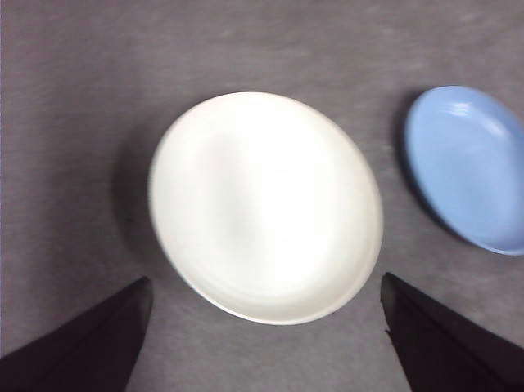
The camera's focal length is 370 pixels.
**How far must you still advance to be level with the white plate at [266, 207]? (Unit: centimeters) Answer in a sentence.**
The gripper's remaining advance to be level with the white plate at [266, 207] is 20.6 cm.

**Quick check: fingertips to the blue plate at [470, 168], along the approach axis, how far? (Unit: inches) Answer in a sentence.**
The forward offset of the blue plate at [470, 168] from the gripper's fingertips along the gripper's axis is 12.4 in.

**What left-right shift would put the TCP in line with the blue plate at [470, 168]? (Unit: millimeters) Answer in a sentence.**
In the left-right direction, the blue plate at [470, 168] is displaced from the claw by 235 mm to the right.

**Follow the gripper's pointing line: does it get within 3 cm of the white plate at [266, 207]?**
Nope.

